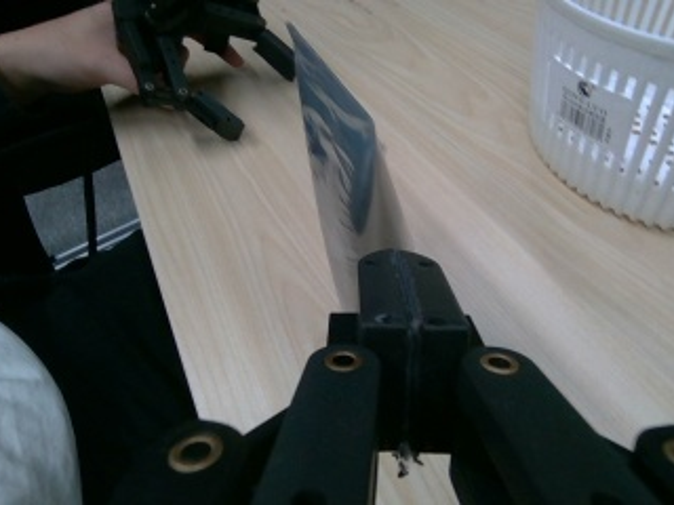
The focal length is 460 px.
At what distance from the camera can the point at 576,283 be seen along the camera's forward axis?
222 millimetres

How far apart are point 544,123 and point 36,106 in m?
0.40

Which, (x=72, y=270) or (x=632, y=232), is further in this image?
(x=72, y=270)

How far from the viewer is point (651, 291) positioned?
21.1 cm

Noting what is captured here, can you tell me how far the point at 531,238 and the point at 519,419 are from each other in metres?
0.21

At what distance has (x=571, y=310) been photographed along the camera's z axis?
21.4 cm

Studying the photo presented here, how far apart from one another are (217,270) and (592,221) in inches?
8.44

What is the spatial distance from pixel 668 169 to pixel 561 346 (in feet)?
0.30

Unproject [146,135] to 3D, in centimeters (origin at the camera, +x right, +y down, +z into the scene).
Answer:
(-16.1, -9.9, 38.9)

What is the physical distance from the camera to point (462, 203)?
27.0 centimetres

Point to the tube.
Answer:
(346, 179)

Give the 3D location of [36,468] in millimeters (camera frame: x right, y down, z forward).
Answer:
(-165, 119, 254)

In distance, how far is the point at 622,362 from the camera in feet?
0.64

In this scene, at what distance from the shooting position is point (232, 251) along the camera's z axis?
286 millimetres

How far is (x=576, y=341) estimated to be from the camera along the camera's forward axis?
8.06 inches

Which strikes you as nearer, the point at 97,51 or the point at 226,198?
the point at 226,198

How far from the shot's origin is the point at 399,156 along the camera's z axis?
0.31 meters

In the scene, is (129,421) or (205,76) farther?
(205,76)
